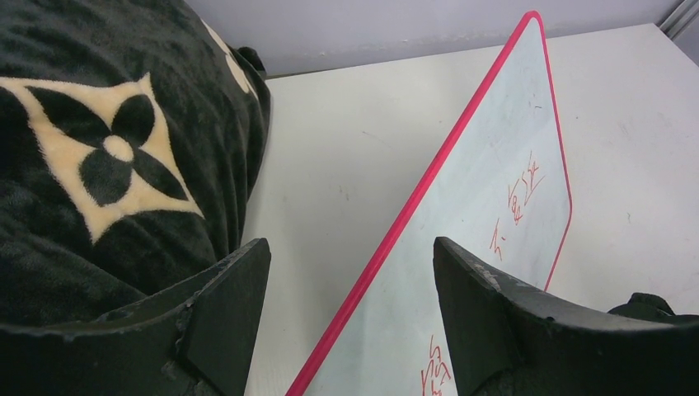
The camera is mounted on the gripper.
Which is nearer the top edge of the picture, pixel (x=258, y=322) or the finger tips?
The finger tips

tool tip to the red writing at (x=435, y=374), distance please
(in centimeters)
16.5 cm

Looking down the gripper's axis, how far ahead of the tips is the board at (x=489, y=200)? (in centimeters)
10.3 cm

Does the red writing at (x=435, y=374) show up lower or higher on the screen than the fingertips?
Lower

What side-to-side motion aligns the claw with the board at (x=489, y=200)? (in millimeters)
Right by 112 mm

